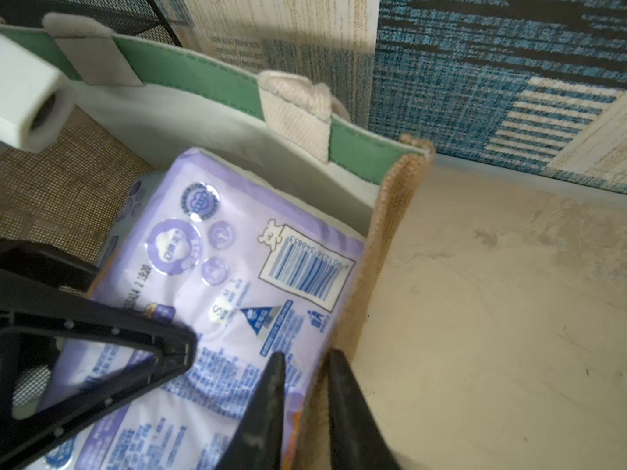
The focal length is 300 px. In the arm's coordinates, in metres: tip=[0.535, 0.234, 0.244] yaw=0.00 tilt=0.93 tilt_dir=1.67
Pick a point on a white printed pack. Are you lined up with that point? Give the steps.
White printed pack: pixel (231, 263)
Where the gripper would land if it went straight down: (308, 373)
Gap right in the image ~ -0.038 m
Gap up in the image ~ 0.041 m
Image right, in the arm's axes = (cos(yaw), sin(yaw)) = (cos(0.00), sin(0.00)) = (1.000, 0.000)
Image up, in the arm's axes = (-sin(yaw), cos(yaw)) = (0.000, 1.000)
Move = gap right * image right + gap up * image up = -0.038 * (1.000, 0.000) + 0.041 * (0.000, 1.000) = (-0.038, 0.041) m
Target = tip + move = (0.535, 0.234) + (-0.038, 0.041) = (0.497, 0.275) m
Distance to move = sqrt((-0.038)**2 + 0.041**2) = 0.056 m
Lined up (within 0.02 m)? 0.056 >= 0.02, so no
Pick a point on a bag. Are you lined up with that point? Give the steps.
Bag: pixel (161, 100)
Where the gripper would land if it went straight down: (308, 373)
Gap right in the image ~ -0.094 m
Gap up in the image ~ 0.137 m
Image right, in the arm's axes = (cos(yaw), sin(yaw)) = (cos(0.00), sin(0.00)) = (1.000, 0.000)
Image up, in the arm's axes = (-sin(yaw), cos(yaw)) = (0.000, 1.000)
Move = gap right * image right + gap up * image up = -0.094 * (1.000, 0.000) + 0.137 * (0.000, 1.000) = (-0.094, 0.137) m
Target = tip + move = (0.535, 0.234) + (-0.094, 0.137) = (0.441, 0.371) m
Distance to move = sqrt((-0.094)**2 + 0.137**2) = 0.166 m
Lined up (within 0.02 m)? 0.166 >= 0.02, so no
